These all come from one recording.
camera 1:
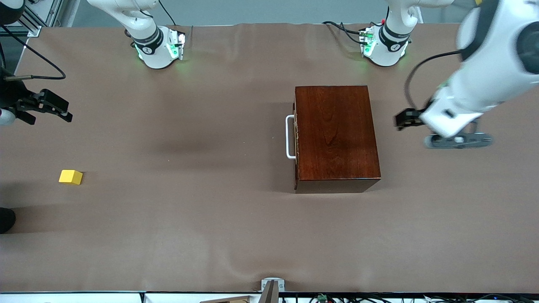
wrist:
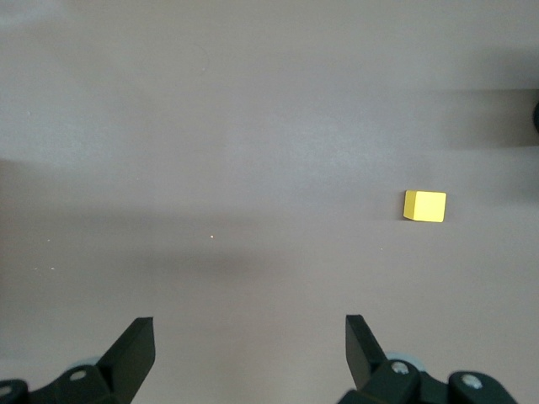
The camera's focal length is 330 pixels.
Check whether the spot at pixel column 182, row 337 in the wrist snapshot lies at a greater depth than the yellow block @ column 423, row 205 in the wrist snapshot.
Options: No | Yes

Yes

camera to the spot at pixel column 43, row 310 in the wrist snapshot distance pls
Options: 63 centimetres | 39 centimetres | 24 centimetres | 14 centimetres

63 centimetres

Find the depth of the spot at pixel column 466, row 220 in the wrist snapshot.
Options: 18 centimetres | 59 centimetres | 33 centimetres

59 centimetres

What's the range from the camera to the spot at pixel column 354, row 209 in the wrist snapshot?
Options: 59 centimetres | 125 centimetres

59 centimetres

